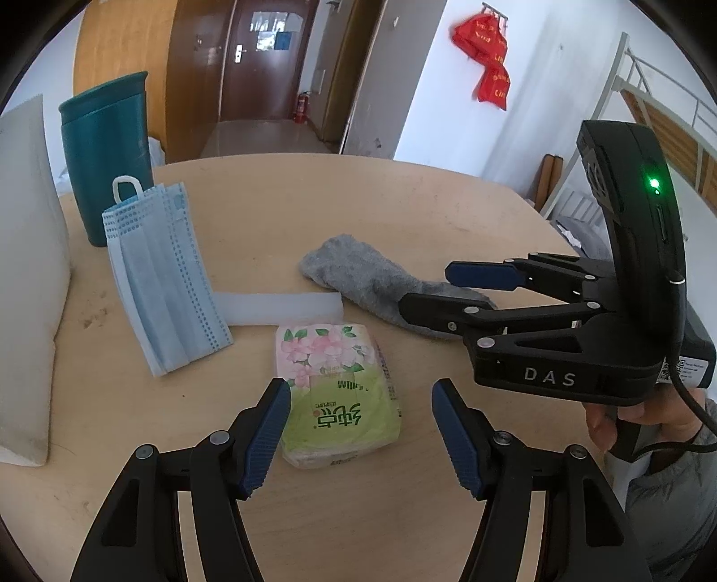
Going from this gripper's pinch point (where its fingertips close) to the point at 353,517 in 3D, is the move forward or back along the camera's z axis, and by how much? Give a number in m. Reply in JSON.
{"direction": "back", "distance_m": 0.028}

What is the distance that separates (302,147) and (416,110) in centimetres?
149.3

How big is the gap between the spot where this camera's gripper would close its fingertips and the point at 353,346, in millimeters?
21

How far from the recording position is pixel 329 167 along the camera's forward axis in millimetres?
321

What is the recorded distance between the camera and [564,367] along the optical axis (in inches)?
2.93

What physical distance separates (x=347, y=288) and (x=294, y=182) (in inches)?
6.90

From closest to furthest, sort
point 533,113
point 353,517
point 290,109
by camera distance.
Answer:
1. point 353,517
2. point 533,113
3. point 290,109

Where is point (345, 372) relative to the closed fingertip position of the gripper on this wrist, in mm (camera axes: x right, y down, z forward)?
(-7, -5, 0)

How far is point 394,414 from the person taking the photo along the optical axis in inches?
4.91

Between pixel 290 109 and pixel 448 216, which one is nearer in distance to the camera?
pixel 448 216

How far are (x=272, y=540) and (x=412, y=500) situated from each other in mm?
71

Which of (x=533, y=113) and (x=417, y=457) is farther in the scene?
(x=533, y=113)

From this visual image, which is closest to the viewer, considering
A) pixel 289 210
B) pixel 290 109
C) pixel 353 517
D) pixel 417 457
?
pixel 353 517

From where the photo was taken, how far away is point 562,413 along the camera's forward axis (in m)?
0.163

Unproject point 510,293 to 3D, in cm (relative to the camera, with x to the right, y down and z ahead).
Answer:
(14.5, -1.7, 23.8)

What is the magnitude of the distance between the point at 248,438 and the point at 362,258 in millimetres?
139

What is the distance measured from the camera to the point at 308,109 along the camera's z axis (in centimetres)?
279.6

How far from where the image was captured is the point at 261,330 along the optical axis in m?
0.155

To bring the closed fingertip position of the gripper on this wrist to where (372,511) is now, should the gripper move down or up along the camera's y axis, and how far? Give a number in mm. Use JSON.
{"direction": "down", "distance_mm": 60}

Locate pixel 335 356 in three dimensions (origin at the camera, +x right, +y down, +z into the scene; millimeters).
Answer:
(-12, 22, 136)

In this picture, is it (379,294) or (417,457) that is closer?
(417,457)

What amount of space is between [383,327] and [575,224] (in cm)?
172.1

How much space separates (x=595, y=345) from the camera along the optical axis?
0.241 ft

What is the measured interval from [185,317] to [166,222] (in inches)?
1.87

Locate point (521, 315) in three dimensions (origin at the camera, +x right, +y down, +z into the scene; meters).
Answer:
(0.070, 0.002, 0.104)

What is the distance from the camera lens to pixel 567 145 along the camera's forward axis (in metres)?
1.537

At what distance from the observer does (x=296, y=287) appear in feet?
0.599
